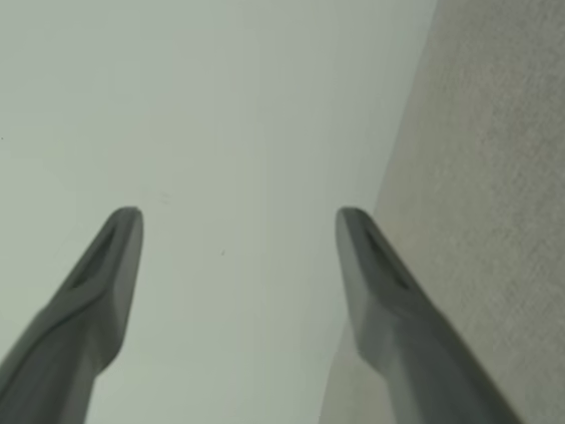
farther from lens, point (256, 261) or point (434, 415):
Point (256, 261).
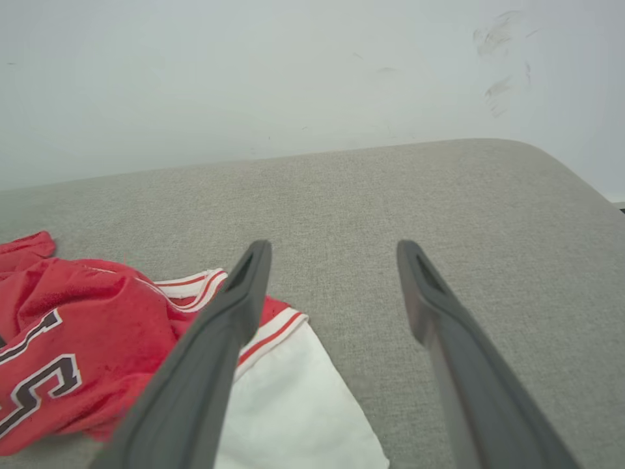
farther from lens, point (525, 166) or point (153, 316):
Point (525, 166).
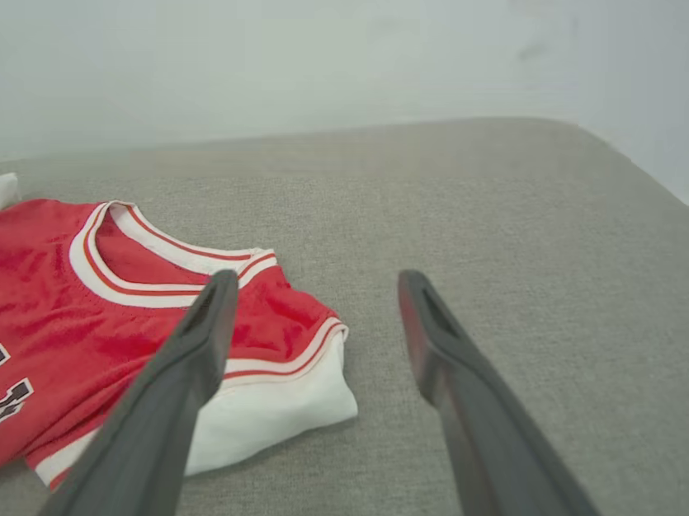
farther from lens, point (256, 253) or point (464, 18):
Point (464, 18).
